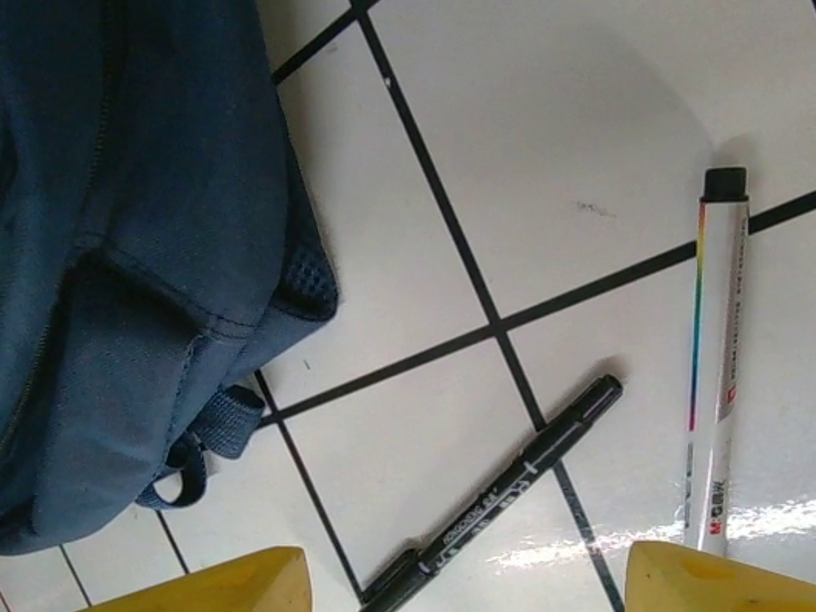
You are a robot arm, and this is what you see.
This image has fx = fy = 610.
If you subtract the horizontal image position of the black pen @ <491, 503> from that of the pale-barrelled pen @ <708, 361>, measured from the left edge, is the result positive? yes
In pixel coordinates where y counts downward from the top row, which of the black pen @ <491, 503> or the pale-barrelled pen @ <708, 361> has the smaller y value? the pale-barrelled pen
